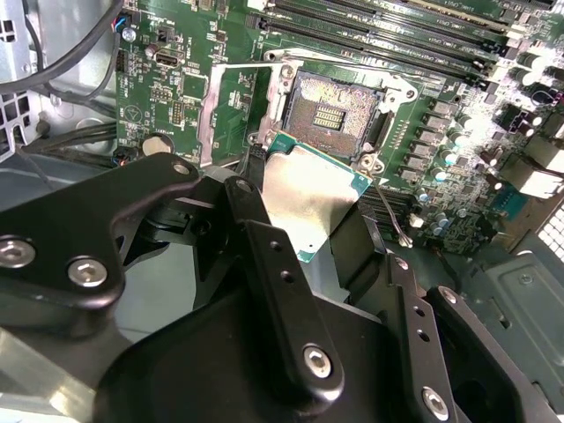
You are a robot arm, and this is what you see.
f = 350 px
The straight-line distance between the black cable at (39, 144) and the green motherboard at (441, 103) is 28.6 centimetres.
